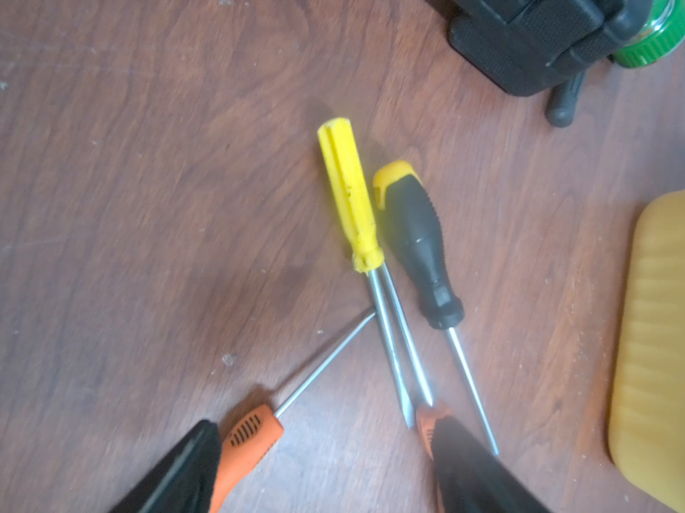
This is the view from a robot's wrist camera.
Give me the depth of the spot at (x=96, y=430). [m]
0.112 m.
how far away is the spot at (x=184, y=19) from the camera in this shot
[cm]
12.5 cm.
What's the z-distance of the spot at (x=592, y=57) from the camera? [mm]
154 mm.
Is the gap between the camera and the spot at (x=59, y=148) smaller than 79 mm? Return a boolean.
False
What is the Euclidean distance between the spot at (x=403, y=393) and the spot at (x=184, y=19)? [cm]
20.6 cm.
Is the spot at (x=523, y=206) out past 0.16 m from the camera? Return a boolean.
True
